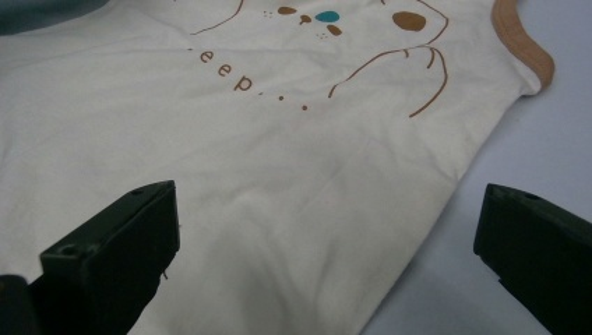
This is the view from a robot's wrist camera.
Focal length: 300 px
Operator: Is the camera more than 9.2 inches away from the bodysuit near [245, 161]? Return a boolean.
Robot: False
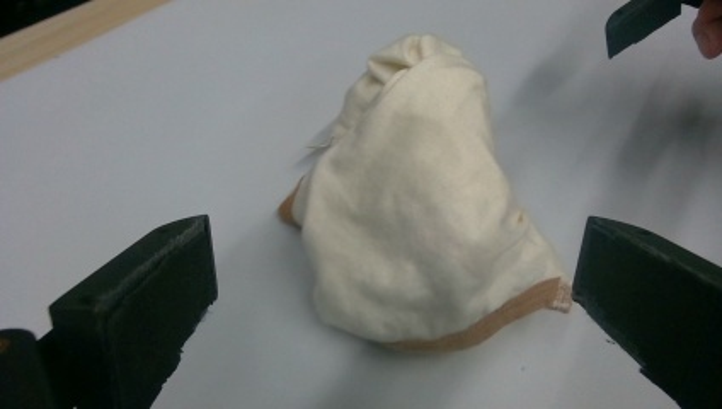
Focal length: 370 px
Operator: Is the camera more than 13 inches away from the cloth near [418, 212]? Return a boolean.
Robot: False
